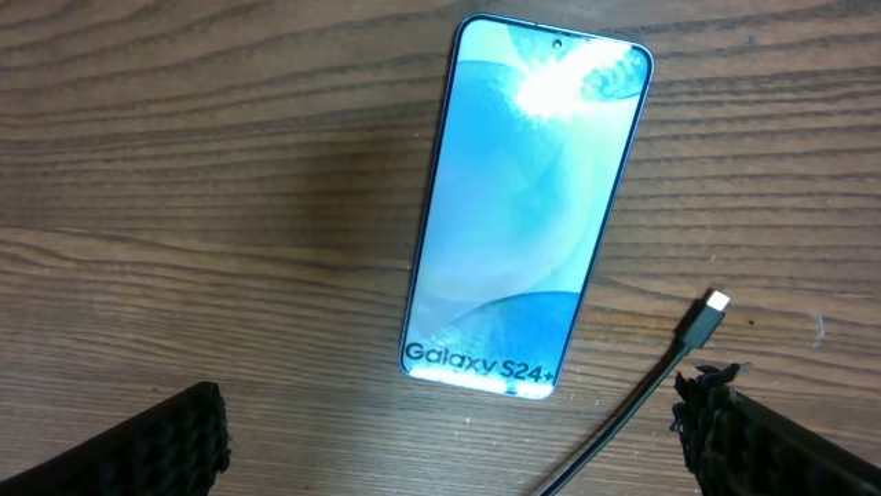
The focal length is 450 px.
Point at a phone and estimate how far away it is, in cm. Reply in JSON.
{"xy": [548, 83], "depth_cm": 17.0}
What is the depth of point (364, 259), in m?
0.204
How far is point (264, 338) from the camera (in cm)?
21.9
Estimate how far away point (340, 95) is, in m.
0.183
